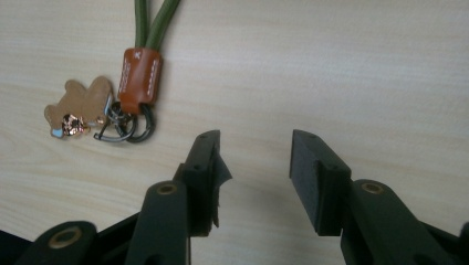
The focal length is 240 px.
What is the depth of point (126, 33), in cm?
17.1
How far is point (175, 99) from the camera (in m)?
0.159
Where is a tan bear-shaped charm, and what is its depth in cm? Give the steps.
Location: (79, 113)
Edge pixels: (71, 79), (86, 128)
Apparent span = √((86 - 71)² + (128 - 79)²) = 51 px
True span ≈ 3.9 cm
Depth = focal length · true span / apparent span = 240 · 3.9 / 51 = 18.4 cm
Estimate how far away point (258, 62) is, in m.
0.146
